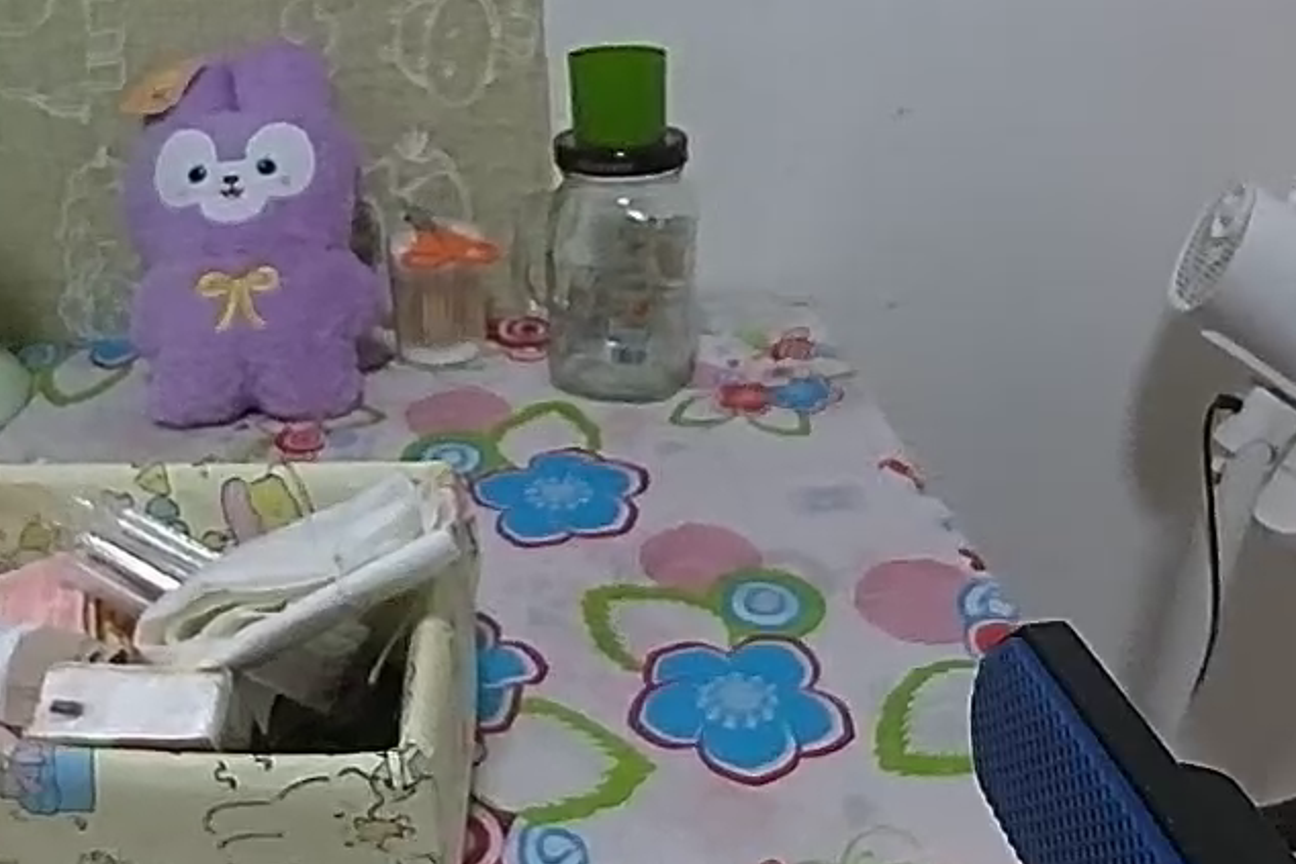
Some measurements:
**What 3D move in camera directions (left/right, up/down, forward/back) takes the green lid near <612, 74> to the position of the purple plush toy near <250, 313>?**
Left by 19.0 centimeters, down by 12.3 centimeters and forward by 3.0 centimeters

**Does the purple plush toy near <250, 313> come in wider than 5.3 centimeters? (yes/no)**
Yes

